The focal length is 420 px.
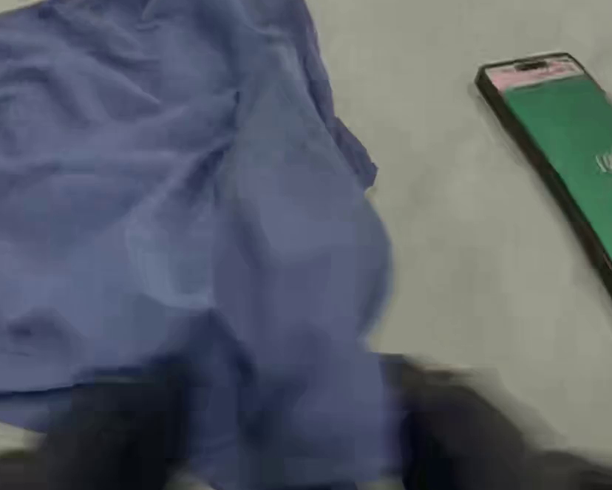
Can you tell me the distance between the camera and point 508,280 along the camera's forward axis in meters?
0.165

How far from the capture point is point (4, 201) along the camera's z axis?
13.7 cm

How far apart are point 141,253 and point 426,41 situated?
21.2 centimetres

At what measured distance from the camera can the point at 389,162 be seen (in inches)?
7.63

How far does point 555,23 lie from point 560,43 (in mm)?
27

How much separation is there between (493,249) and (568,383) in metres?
0.066

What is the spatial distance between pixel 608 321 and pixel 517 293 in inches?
1.84

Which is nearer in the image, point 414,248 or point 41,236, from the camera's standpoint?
point 41,236

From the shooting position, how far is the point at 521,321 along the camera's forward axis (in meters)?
0.157

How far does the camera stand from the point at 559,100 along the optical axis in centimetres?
19.5

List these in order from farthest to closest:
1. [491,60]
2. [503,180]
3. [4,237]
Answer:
1. [491,60]
2. [503,180]
3. [4,237]

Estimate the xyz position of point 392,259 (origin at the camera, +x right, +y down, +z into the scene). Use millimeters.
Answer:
(36, 6, 172)

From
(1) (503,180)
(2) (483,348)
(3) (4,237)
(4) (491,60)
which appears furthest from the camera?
(4) (491,60)

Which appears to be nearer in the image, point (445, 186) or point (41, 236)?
point (41, 236)

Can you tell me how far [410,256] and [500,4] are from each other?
0.222m

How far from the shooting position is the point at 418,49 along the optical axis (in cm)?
23.1

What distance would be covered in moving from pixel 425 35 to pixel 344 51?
56mm

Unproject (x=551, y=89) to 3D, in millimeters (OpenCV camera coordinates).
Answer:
(139, -81, 199)

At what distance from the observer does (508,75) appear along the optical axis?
0.206 m

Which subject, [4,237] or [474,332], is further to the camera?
[474,332]

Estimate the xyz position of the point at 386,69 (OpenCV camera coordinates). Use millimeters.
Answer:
(47, -99, 223)

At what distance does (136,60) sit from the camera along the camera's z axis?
0.180m

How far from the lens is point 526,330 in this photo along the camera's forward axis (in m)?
0.156
